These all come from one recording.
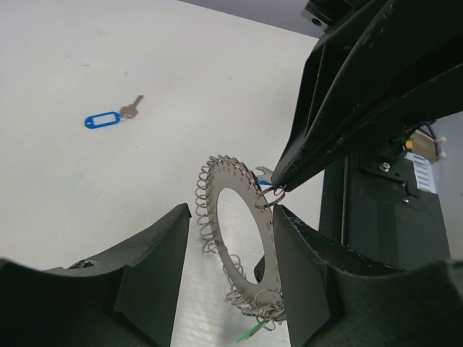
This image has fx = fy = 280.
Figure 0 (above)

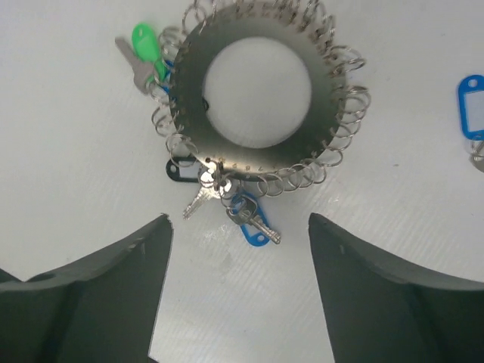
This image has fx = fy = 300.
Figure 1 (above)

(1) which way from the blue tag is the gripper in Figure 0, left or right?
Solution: right
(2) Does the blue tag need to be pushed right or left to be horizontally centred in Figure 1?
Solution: left
